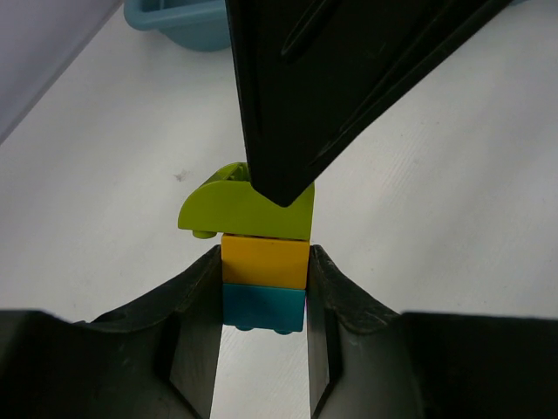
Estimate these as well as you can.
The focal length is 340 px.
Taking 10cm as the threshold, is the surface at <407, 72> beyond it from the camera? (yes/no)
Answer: No
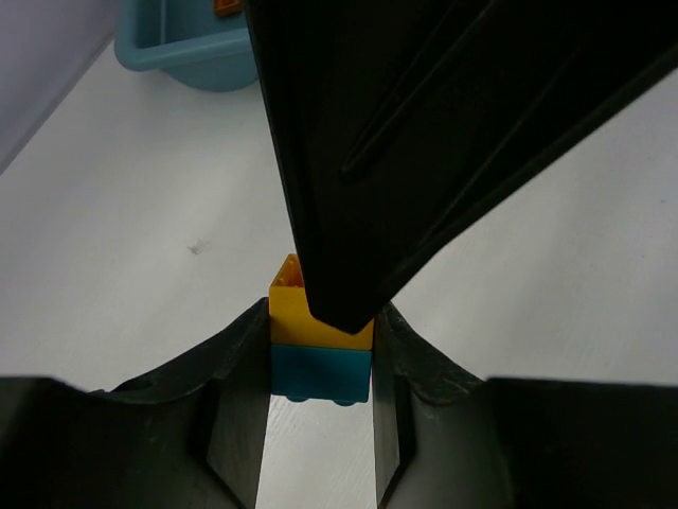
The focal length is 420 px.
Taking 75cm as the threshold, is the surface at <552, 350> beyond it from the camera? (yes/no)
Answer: No
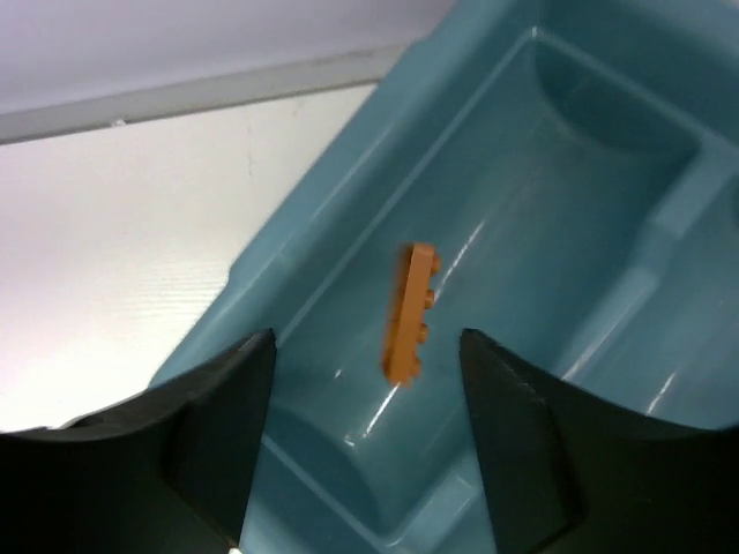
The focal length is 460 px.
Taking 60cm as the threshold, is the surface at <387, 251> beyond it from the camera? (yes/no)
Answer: No
